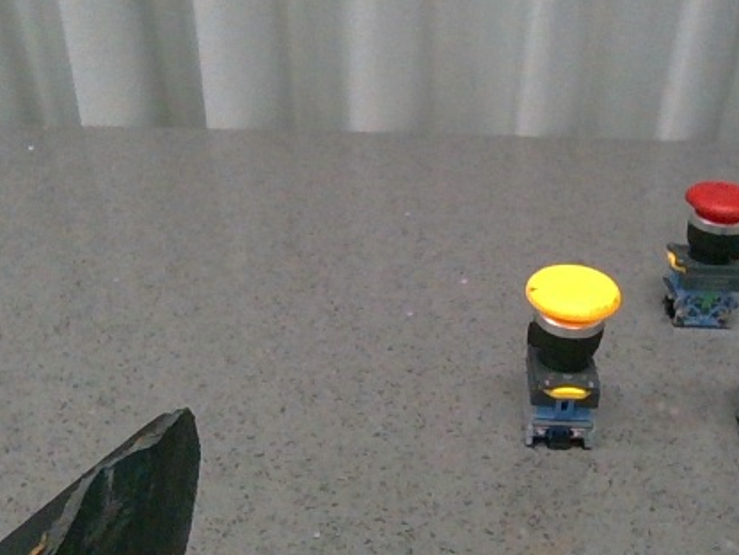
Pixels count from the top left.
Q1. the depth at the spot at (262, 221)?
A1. Depth: 523 mm.

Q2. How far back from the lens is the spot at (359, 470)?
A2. Roughly 301 mm from the viewpoint.

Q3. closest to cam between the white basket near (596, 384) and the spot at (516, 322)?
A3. I can't find the white basket in this picture.

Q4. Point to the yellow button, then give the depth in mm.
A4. (572, 356), 289 mm

